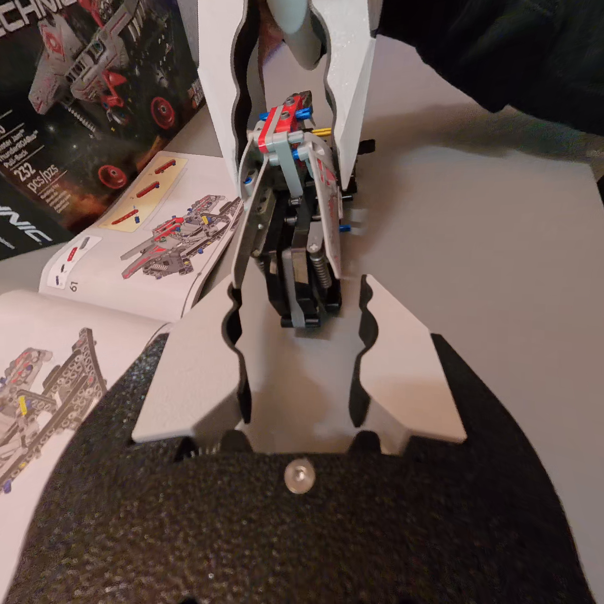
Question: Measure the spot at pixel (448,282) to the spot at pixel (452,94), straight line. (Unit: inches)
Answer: ~11.3 inches.

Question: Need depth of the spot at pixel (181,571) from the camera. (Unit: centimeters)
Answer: ~3.9 centimeters.

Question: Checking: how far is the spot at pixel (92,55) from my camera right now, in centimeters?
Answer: ~20.1 centimeters.

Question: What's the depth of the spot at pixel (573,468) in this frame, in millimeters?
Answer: ~134 millimeters.

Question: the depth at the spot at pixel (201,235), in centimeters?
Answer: ~22.0 centimeters.

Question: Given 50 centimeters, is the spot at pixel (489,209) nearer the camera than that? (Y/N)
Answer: Y.

